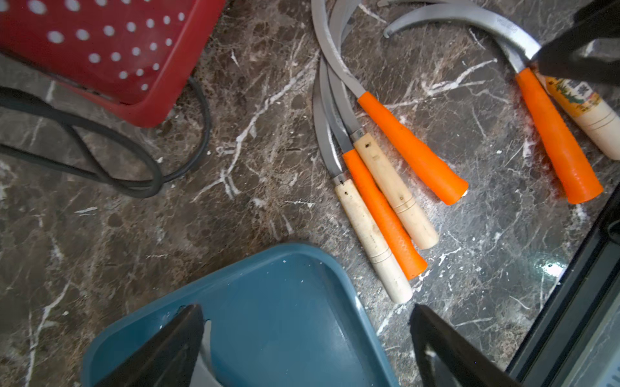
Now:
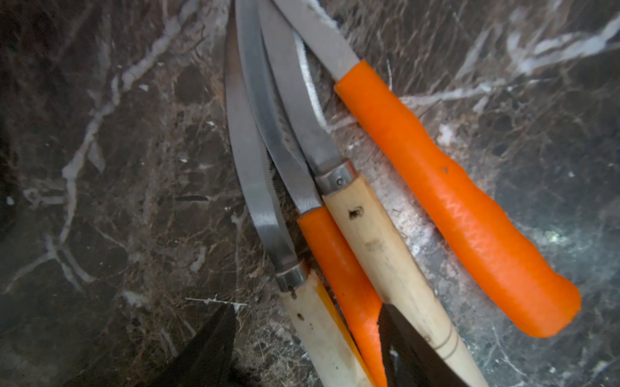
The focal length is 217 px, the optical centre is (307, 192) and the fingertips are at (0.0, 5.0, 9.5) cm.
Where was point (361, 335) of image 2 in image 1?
[372, 207]
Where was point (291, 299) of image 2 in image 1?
[342, 186]
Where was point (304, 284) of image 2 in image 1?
[346, 180]
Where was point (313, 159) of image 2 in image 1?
[349, 127]
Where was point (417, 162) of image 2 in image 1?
[390, 127]
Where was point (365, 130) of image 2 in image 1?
[370, 117]
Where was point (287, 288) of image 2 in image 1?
[339, 182]
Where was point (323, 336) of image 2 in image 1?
[356, 201]
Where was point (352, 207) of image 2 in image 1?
[366, 143]
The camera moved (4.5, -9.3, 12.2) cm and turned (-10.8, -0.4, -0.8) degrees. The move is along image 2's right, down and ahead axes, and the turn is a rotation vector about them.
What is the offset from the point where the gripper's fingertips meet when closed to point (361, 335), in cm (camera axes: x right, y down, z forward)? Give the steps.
In image 1: (372, 207)
Lens distortion: small
Corrected for the turn = (372, 207) rotated by (10.8, 0.4, 0.8) degrees = (374, 167)
Parallax in y = 167 − 335 = -168 px
Pixels from centre = 167 − 192 = -25 px
Depth = (focal length × move down − pixels from centre × move ahead) / parallax = (217 × (-9.3) − (-25) × 12.2) / (-168) = (-2018.1 − (-305)) / (-168) = -1713.1 / (-168) = 10.2 cm
Right of the camera ≈ 2.5 cm
Down from the camera ≈ 6.3 cm
Offset = (right, down, depth) − fingertips = (2.5, 6.3, 10.2) − (0.0, 5.0, 9.5) = (2.5, 1.3, 0.7) cm
Is that point where the fingertips would close? maybe
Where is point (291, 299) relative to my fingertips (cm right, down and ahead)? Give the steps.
In image 1: (342, 186)
Lens distortion: small
Corrected for the turn = (342, 186) rotated by (10.8, 0.4, 0.8) degrees = (345, 145)
Parallax in y = 145 − 299 = -154 px
Pixels from centre = 145 − 192 = -47 px
Depth = (focal length × move down − pixels from centre × move ahead) / parallax = (217 × (-9.3) − (-47) × 12.2) / (-154) = (-2018.1 − (-573.4)) / (-154) = -1444.7 / (-154) = 9.4 cm
Right of the camera ≈ -0.7 cm
Down from the camera ≈ 4.3 cm
Offset = (right, down, depth) − fingertips = (-0.7, 4.3, 9.4) − (0.0, 5.0, 9.5) = (-0.7, -0.7, -0.1) cm
Is that point where the fingertips would close? yes
